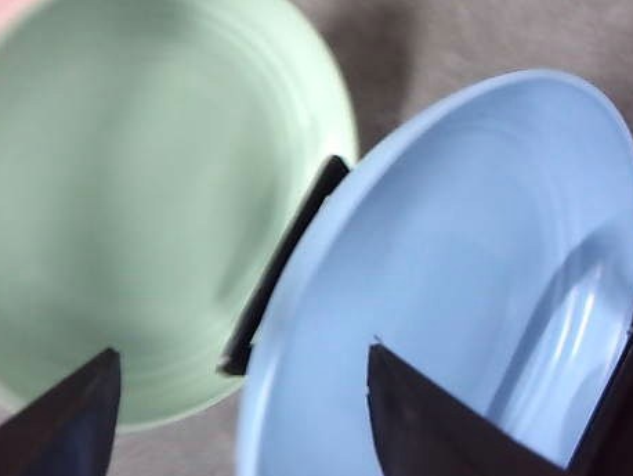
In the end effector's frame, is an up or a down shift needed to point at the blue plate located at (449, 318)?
Down
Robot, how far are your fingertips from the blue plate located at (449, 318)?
0.129 m
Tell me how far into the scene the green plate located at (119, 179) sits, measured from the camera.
0.266 m
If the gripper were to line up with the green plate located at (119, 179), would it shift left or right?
Left
